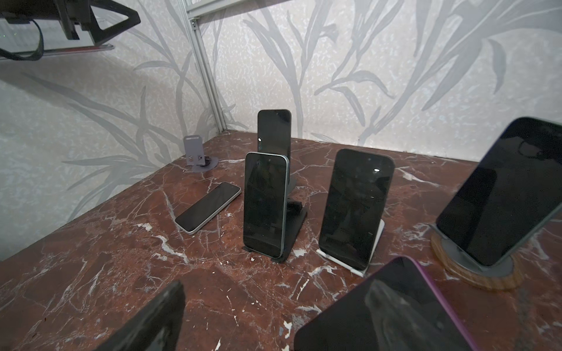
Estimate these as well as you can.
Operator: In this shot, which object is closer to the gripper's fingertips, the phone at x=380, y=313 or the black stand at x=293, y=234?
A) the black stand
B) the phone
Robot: B) the phone
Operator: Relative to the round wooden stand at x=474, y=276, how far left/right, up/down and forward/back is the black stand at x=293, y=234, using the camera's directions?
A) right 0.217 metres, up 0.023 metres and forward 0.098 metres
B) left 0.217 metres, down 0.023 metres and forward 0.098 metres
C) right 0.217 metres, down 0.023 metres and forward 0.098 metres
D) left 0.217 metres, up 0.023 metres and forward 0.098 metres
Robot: D) left 0.217 metres, up 0.023 metres and forward 0.098 metres
